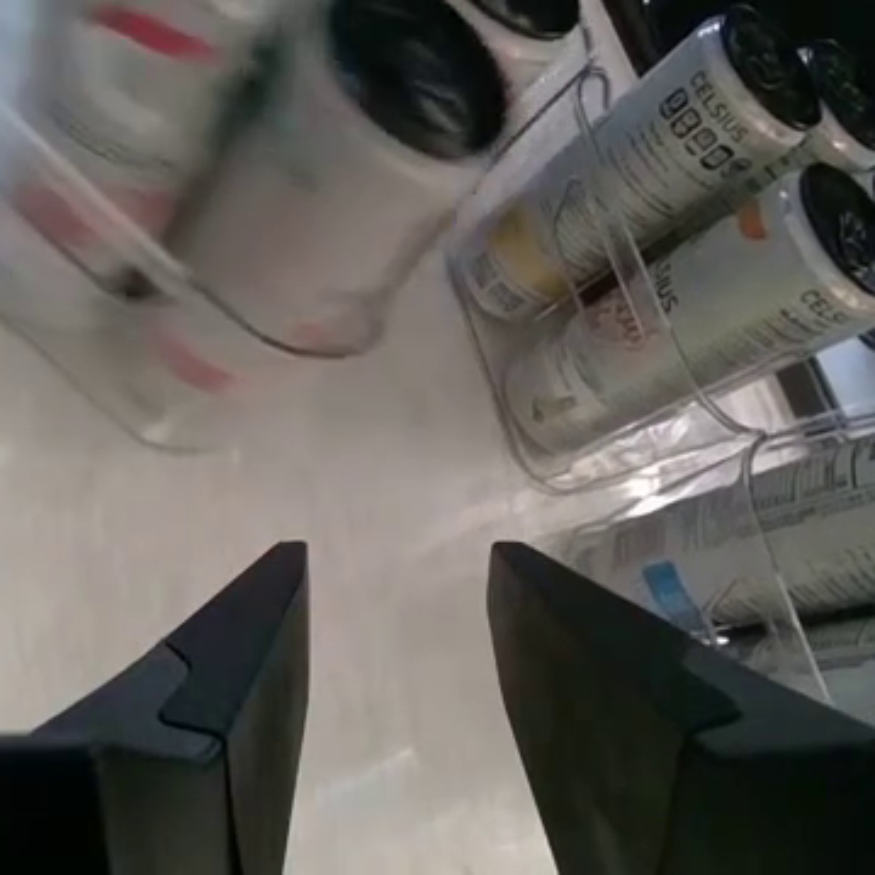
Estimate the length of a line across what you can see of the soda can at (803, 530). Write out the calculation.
True size ≈ 5.6 cm
Edges: (793, 461), (817, 613)
Size in the image = √((817 - 793)² + (613 - 461)²) = 154 px
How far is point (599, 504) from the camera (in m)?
0.400
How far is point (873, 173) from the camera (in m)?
0.309
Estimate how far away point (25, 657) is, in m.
0.247
